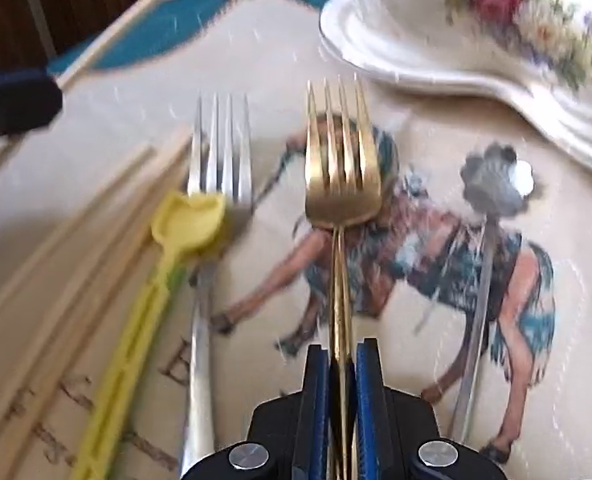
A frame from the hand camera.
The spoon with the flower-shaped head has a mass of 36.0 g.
Camera distance of the point at [298, 164]? [cm]
18.5 centimetres
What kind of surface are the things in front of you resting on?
They are resting on a pale, cream-coloured covering printed with a picture of an animal.
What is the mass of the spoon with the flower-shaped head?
The spoon with the flower-shaped head has a mass of 36.0 g.
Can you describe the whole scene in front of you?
Several utensils are laid out side by side on a pale surface with an animal printed on it, including a gold fork, a silver fork, a yellow plastic utensil and a spoon with a flower-shaped head. Thin wooden sticks lie on the left, and part of a white dish with a floral design shows at the upper right. My black and blue gripper fingers are around the handle of the gold fork.
When you look at this picture and think about how far things are from the camera, which would you say is nearer, the yellow plastic utensil @ [150, 319] or the silver fork @ [214, 182]?
the yellow plastic utensil
What's the depth of the small flower-headed spoon @ [492, 190] in this frame? [cm]
17.0 centimetres
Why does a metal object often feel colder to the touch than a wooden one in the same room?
Metal conducts heat away from the skin faster than wood does.
Estimate depth: the gold fork @ [341, 174]. [cm]
15.8 centimetres
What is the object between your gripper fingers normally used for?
Picking up food to eat
